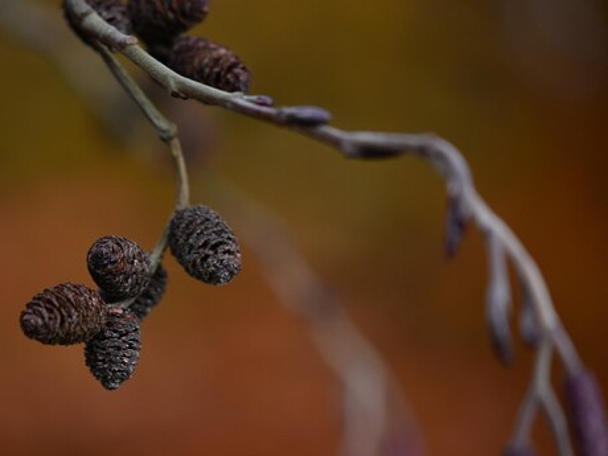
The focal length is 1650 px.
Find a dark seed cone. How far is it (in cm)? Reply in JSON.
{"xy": [64, 315], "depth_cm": 28.2}
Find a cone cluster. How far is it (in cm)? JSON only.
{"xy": [101, 309], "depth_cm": 29.1}
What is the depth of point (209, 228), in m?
0.298
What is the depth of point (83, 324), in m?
0.286
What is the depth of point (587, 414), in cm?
37.9
